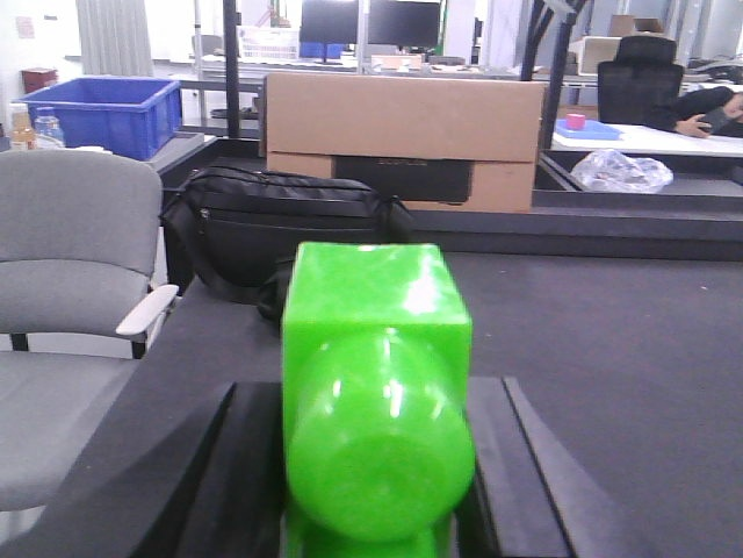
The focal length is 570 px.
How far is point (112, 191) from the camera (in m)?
1.220
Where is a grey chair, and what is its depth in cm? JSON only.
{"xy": [71, 244], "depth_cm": 125.6}
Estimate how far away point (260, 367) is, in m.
0.658
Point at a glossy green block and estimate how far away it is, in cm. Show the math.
Location: (379, 349)
Opposite edges: (282, 399), (465, 400)
Size in the image = √((465 - 282)² + (400 - 399)²) = 183 px
Physical size ≈ 2.8 cm
Distance = focal length × physical size / size in the image = 570 × 2.8 / 183 = 8.7 cm
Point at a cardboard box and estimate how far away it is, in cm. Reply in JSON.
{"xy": [402, 128], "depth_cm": 94.2}
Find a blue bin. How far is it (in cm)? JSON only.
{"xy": [99, 112], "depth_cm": 147.9}
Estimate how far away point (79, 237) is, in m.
1.250
